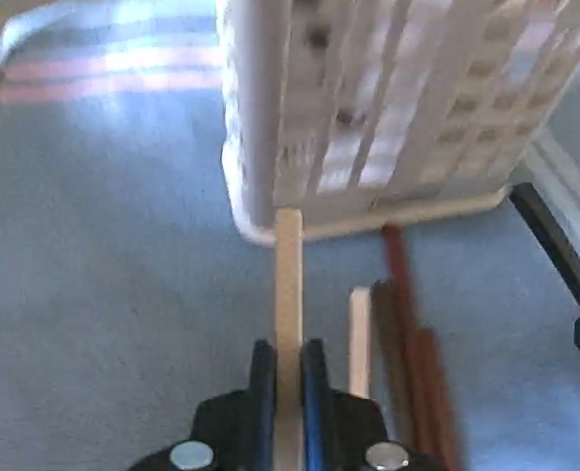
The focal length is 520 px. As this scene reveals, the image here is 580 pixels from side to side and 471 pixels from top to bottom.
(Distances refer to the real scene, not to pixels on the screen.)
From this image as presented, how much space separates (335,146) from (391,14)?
59mm

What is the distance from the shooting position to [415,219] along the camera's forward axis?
0.768 ft

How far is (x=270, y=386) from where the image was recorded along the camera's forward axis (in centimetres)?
10.6

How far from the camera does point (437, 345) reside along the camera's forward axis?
7.84 inches

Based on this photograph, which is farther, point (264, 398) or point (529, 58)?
point (529, 58)

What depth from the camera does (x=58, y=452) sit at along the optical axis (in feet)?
0.50

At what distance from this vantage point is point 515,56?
6.81 inches

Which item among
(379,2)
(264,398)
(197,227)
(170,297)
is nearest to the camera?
(264,398)

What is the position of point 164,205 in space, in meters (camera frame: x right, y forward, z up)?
(-0.055, 0.222, 0.013)

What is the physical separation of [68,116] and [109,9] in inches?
3.12

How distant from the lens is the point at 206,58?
0.880 ft

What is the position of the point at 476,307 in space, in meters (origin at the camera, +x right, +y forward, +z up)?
(0.079, 0.209, -0.031)

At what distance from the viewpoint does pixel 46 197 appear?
0.21m

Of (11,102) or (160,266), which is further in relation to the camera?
(11,102)

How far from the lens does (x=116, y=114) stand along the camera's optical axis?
0.786 ft

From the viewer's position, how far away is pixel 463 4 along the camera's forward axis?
0.482 ft

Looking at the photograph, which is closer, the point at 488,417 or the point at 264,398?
the point at 264,398

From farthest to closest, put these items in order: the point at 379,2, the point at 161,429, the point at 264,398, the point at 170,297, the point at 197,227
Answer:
the point at 197,227, the point at 170,297, the point at 161,429, the point at 379,2, the point at 264,398

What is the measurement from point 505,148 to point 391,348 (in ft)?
0.34

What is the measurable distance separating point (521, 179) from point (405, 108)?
10.3 centimetres

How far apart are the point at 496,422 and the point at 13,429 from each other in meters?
0.18

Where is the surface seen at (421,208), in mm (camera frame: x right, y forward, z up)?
(61, 236, 12)

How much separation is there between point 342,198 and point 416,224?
0.04 meters
